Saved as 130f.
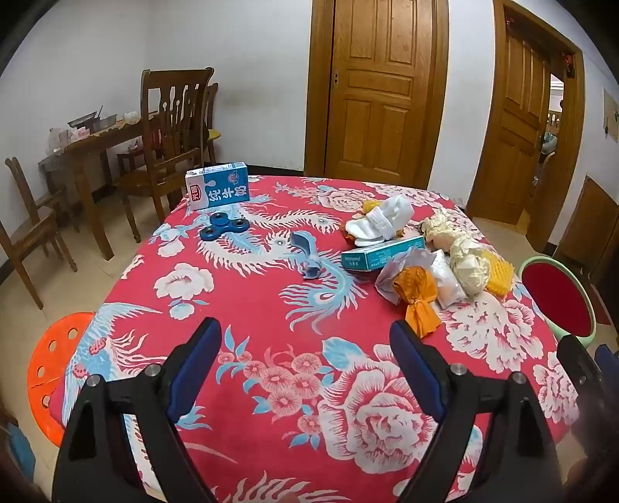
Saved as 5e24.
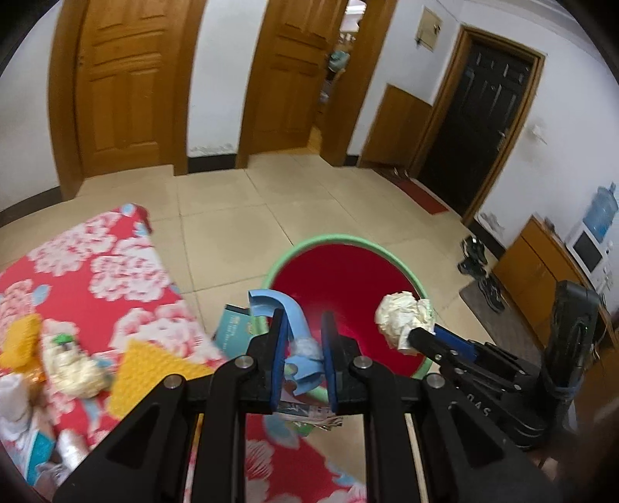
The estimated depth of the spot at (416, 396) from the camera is 0.06 metres.
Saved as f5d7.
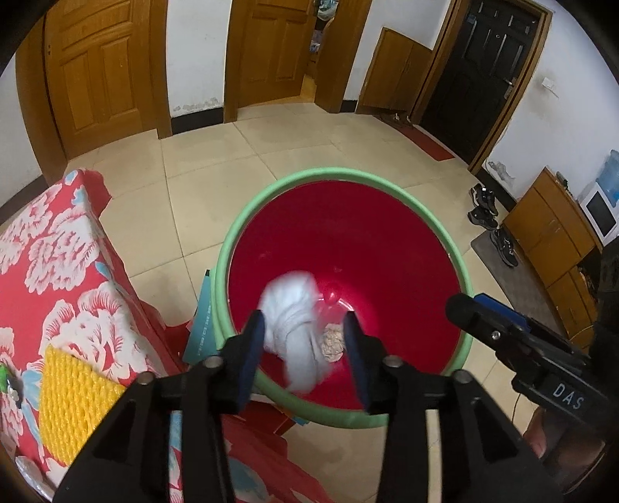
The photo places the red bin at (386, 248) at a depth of 0.31 metres.
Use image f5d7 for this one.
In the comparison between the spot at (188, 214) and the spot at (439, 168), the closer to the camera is the spot at (188, 214).
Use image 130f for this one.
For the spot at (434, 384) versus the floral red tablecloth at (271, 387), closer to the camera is the spot at (434, 384).
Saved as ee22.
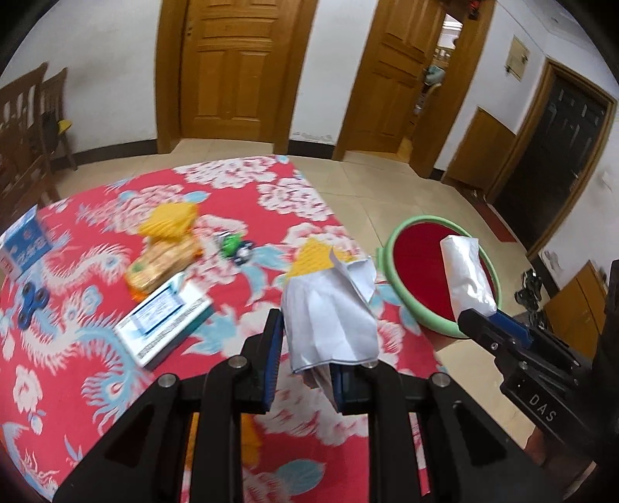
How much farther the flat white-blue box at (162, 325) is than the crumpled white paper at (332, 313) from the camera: 0.08 metres.
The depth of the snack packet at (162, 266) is 0.21 metres.
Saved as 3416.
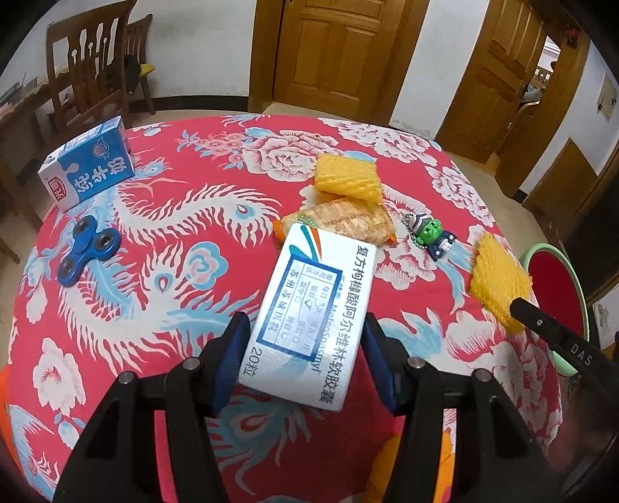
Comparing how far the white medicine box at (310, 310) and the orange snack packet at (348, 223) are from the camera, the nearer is the white medicine box.
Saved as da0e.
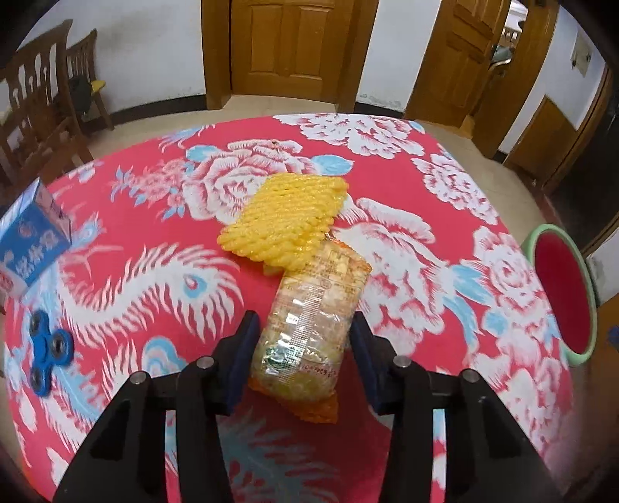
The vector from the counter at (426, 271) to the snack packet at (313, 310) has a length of 0.10 metres.
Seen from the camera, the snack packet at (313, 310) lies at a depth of 0.11 metres.
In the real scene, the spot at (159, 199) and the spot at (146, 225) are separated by 0.03 metres, point to point.
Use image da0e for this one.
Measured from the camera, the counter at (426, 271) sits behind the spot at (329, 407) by 0.07 metres.
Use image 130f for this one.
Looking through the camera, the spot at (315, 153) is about 1.83 metres away.
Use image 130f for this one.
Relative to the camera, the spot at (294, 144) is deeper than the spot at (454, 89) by 0.68 metres.
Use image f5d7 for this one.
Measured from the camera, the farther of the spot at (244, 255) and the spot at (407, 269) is the spot at (407, 269).
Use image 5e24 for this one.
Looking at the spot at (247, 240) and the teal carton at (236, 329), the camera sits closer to the teal carton at (236, 329).
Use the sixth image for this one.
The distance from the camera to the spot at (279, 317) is 0.11 metres.
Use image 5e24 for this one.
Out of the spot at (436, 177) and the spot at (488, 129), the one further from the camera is the spot at (436, 177).
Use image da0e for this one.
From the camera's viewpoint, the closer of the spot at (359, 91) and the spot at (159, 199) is the spot at (159, 199).
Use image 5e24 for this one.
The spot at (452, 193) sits 2.12 metres from the camera.
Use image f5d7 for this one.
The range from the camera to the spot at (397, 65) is 1.48 metres.
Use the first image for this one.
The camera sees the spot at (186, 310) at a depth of 0.21 metres.
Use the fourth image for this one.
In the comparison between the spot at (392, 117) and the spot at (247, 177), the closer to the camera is the spot at (247, 177).
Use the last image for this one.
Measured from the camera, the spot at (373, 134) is 0.25 metres away.
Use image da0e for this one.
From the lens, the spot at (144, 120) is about 1.26 metres away.
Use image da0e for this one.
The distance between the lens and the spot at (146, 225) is 0.15 metres.
